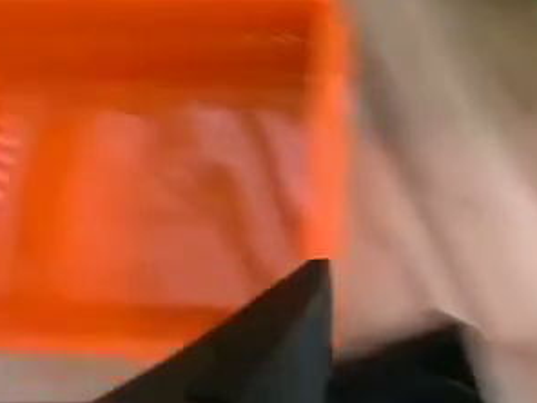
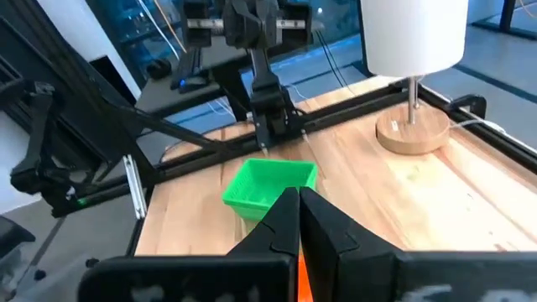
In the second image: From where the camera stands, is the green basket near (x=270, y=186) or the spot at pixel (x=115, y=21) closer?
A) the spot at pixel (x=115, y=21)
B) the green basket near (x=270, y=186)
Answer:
B) the green basket near (x=270, y=186)
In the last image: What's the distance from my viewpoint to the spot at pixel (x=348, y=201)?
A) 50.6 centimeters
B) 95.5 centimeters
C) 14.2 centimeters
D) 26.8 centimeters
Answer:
A) 50.6 centimeters
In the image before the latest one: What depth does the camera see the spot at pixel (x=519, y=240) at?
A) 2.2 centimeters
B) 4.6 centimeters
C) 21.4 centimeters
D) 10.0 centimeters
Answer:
C) 21.4 centimeters
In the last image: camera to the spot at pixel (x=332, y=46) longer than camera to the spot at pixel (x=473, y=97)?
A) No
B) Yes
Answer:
B) Yes
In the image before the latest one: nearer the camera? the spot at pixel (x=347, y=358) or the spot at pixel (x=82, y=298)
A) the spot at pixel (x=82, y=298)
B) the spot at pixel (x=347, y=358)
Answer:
B) the spot at pixel (x=347, y=358)
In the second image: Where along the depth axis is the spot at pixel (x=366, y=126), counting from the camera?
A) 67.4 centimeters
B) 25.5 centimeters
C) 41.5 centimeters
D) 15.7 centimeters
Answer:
A) 67.4 centimeters
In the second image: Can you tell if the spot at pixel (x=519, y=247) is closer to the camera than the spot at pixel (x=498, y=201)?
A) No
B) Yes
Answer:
B) Yes
